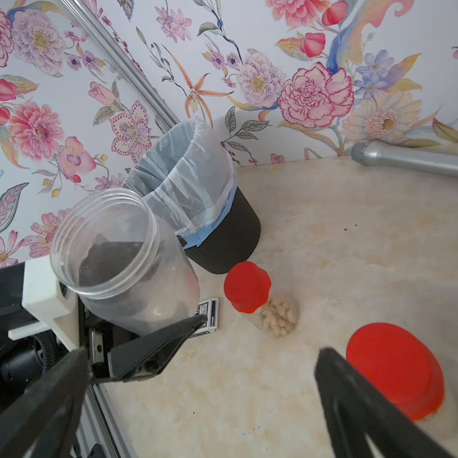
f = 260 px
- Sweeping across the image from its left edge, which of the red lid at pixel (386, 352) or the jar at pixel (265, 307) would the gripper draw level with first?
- The jar.
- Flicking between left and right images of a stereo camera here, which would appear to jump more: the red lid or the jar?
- The red lid.
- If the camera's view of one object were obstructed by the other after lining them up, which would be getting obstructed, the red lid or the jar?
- The jar.
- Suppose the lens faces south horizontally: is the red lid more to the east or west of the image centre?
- West.
